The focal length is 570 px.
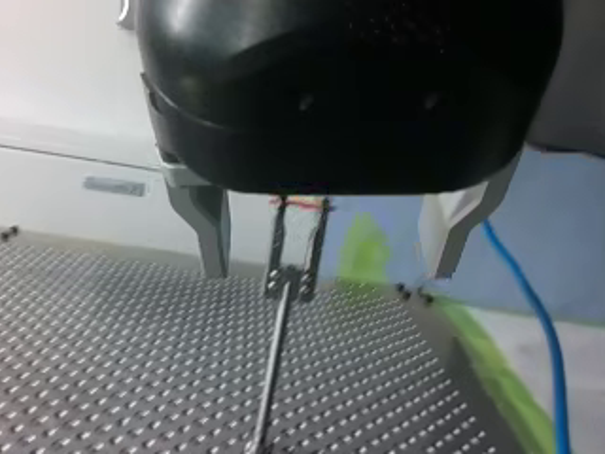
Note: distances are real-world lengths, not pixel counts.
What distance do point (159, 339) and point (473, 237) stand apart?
2.249 ft

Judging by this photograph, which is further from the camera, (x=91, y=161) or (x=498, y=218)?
(x=91, y=161)

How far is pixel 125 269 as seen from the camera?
25.50 inches

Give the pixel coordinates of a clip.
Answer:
(297,258)

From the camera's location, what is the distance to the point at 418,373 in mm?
521

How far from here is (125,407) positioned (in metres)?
0.39

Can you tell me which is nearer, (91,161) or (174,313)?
(174,313)

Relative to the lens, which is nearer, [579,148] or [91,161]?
[91,161]

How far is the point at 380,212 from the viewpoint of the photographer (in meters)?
1.08

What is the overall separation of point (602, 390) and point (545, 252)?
17.25 inches

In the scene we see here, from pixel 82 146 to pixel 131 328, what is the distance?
0.81 meters

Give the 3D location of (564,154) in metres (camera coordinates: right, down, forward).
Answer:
(0.542, -0.150, 1.222)

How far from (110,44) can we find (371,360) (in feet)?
3.62

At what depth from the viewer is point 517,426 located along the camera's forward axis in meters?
0.46

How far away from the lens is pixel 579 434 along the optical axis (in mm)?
476

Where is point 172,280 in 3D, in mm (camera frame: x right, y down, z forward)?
(-146, 61, 639)

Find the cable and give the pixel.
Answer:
[554,347]

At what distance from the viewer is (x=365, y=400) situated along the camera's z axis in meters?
0.46

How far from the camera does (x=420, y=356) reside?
1.839ft
